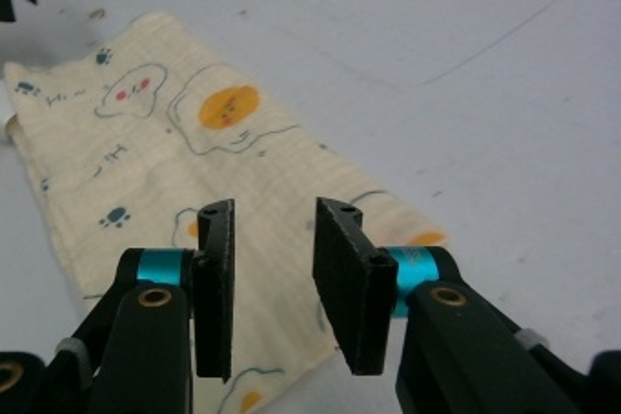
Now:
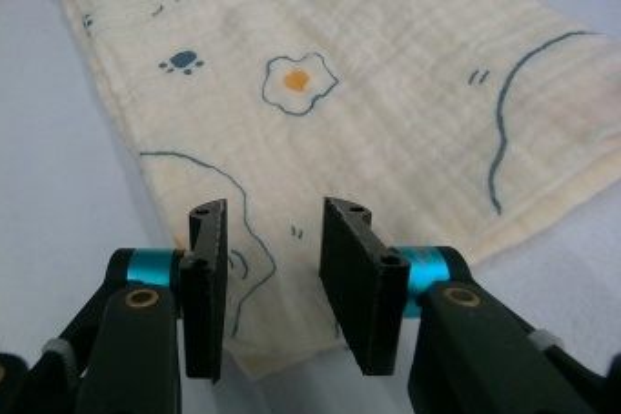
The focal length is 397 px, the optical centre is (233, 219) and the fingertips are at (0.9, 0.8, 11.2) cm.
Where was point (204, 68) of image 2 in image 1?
[131, 221]
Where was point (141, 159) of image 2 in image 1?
[84, 302]
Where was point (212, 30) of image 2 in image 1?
[137, 187]
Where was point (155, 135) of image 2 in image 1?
[95, 282]
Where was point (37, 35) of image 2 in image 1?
[5, 196]
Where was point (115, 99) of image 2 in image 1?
[66, 252]
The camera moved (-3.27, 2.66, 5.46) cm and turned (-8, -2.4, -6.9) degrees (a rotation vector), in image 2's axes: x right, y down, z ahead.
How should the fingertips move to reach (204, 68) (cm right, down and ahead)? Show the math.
Same point in image 1: (131, 221)
Lens distortion: small
With the camera's turn undone = (131, 221) rotated by (8, 2.4, 6.9) degrees = (151, 154)
Parallax in y = 154 - 68 = 86 px
Pixels from centre = 154 - 219 = -65 px
Depth = (focal length · move down - pixels from centre · move ahead) / parallax = (397 · 2.66 - (-65) · 5.46) / 86 = (1056.02 - (-354.9)) / 86 = 1410.92 / 86 = 16.4 cm
Right of the camera = (x - centre x) · depth / focal length = (204 - 233) · 16.4 / 397 = -1.2 cm
Down from the camera = (y - centre y) · depth / focal length = (68 - 219) · 16.4 / 397 = -6.2 cm
From the fingertips = (right, down, depth) - fingertips = (-1.2, -6.2, 16.4) - (0.9, 0.8, 11.2) = (-2.1, -7.0, 5.2) cm
If I closed now, would that point be between the fingertips? no
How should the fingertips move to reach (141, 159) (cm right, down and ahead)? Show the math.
Same point in image 1: (84, 302)
Lens distortion: small
With the camera's turn undone = (84, 302) rotated by (8, 2.4, 6.9) degrees = (100, 228)
Parallax in y = 228 - 159 = 69 px
Pixels from centre = 228 - 219 = 9 px
Depth = (focal length · move down - pixels from centre · move ahead) / parallax = (397 · 2.66 - 9 · 5.46) / 69 = (1056.02 - 49.14) / 69 = 1006.88 / 69 = 14.6 cm
Right of the camera = (x - centre x) · depth / focal length = (141 - 233) · 14.6 / 397 = -3.4 cm
Down from the camera = (y - centre y) · depth / focal length = (159 - 219) · 14.6 / 397 = -2.2 cm
From the fingertips = (right, down, depth) - fingertips = (-3.4, -2.2, 14.6) - (0.9, 0.8, 11.2) = (-4.3, -3.0, 3.4) cm
If I closed now, would that point be between the fingertips? no
